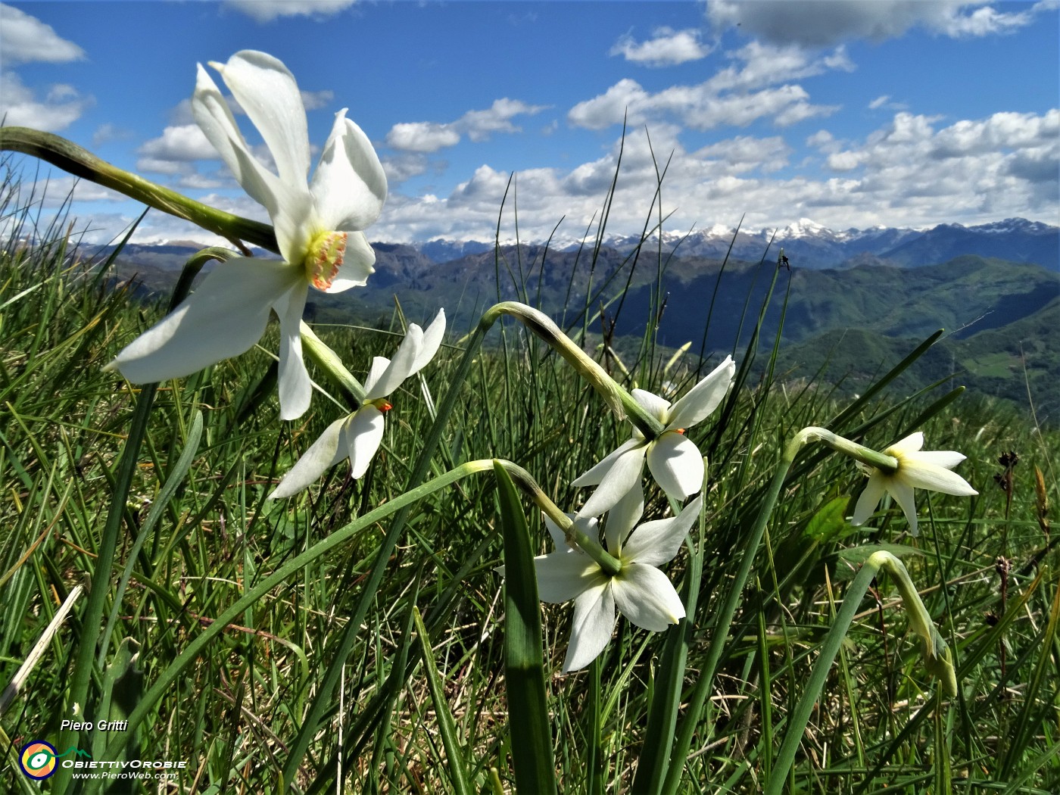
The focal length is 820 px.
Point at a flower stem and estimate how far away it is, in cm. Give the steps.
Pixel: (562, 519)
Edges: (497, 460), (617, 572)
Span in pixels = √((617 - 497)² + (572 - 460)²) = 164 px
Real span ≈ 4.4 cm
Depth = focal length · real span / span in pixels = 820 · 4.4 / 164 = 22.0 cm
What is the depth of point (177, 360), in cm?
15.0
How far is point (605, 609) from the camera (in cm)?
23.6
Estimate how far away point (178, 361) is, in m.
0.150
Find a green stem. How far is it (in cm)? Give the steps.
Pixel: (279, 580)
Edges: (56, 774), (492, 459)
Span in pixels = √((492 - 56)² + (774 - 459)²) = 538 px
Real span ≈ 12.1 cm
Depth = focal length · real span / span in pixels = 820 · 12.1 / 538 = 18.4 cm
